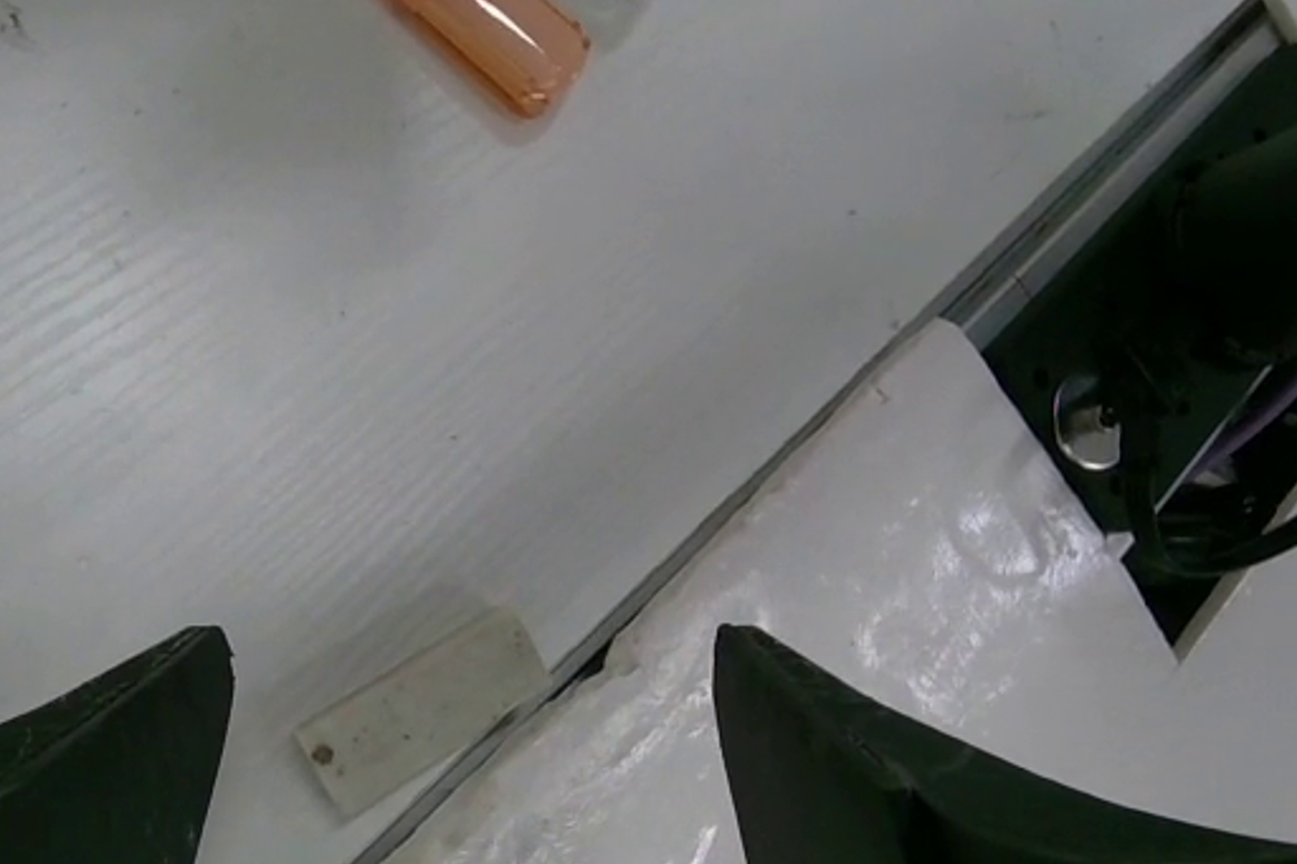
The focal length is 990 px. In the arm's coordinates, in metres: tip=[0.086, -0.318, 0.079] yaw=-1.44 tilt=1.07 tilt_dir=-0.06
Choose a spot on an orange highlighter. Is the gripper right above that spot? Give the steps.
Orange highlighter: pixel (523, 44)
Where the gripper would land: (365, 660)
Gap right in the image ≈ 0.031 m
Gap up in the image ≈ 0.144 m
Image right, in the arm's axes = (cos(yaw), sin(yaw)) = (cos(-1.44), sin(-1.44)) = (0.130, -0.991)
Image up, in the arm's axes = (-sin(yaw), cos(yaw)) = (0.991, 0.130)
Move = gap right * image right + gap up * image up = 0.031 * (0.130, -0.991) + 0.144 * (0.991, 0.130) = (0.147, -0.012) m
New position = tip + move = (0.086, -0.318) + (0.147, -0.012) = (0.233, -0.330) m
Distance to move = sqrt(0.147^2 + (-0.012)^2) = 0.147 m
Lined up (within 0.02 m)? 0.147 >= 0.02, so no
